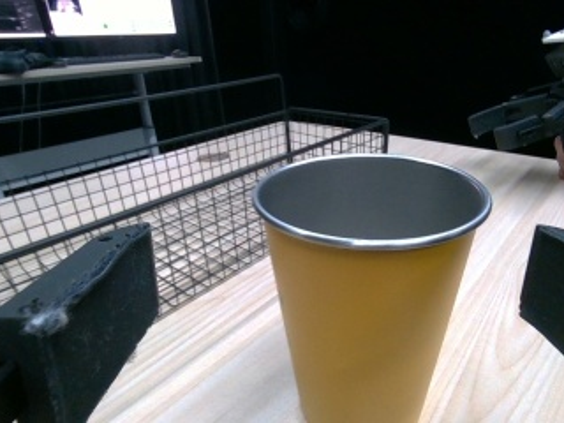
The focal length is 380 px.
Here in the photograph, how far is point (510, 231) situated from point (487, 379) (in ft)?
0.579

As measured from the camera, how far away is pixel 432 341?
0.438ft

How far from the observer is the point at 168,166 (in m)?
0.551

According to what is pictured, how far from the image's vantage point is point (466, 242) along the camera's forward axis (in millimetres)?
116

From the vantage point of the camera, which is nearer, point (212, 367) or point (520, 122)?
point (212, 367)

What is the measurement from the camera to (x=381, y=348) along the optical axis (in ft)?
0.410

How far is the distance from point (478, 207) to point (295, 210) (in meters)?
0.074

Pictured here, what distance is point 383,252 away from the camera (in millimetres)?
105

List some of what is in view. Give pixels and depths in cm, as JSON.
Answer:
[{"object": "cup", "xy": [372, 282], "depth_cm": 11.1}]

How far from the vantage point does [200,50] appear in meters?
2.422

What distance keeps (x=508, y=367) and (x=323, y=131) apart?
539mm

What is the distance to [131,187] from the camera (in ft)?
1.585

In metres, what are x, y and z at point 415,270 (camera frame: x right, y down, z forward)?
(0.039, 0.017, 0.109)

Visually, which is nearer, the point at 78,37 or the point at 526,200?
the point at 526,200

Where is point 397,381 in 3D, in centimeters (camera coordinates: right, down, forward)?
(4.2, 6.2, 13.6)

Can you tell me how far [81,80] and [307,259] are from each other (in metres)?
2.303

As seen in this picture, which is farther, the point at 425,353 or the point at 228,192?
the point at 228,192

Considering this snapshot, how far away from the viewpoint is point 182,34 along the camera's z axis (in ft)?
7.393
